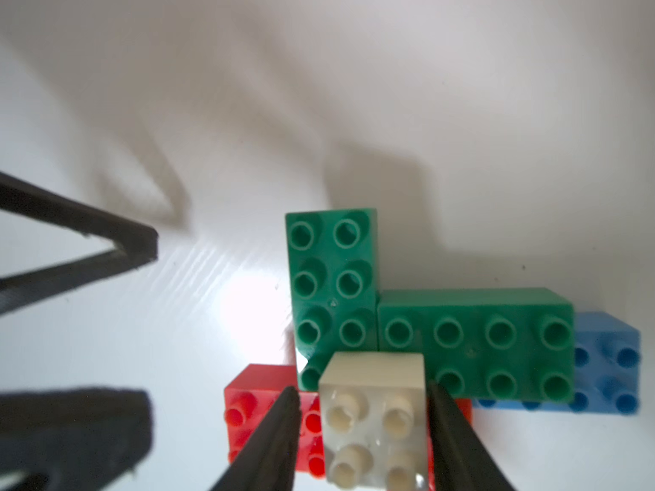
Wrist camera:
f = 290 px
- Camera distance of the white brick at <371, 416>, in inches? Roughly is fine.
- 3in or so.
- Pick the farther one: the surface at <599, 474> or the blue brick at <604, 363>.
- The surface at <599, 474> is more distant.
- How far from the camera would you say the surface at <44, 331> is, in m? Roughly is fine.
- It's 0.18m away.
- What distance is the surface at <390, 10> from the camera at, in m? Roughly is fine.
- Somewhere near 0.12m.
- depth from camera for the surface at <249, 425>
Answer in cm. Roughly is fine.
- It's 13cm away.
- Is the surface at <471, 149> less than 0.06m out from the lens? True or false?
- false
